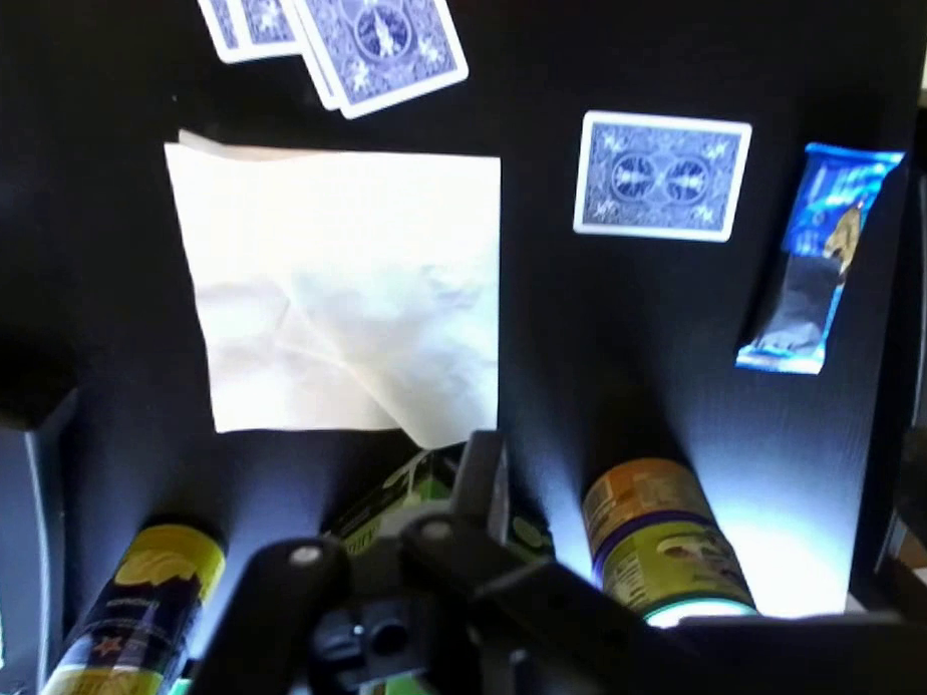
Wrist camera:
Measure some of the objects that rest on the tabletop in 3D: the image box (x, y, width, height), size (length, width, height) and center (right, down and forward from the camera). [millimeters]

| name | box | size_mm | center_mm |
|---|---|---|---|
| blue snack bar | [735, 143, 169, 231] | [135, 49, 16] | [196, -47, 396] |

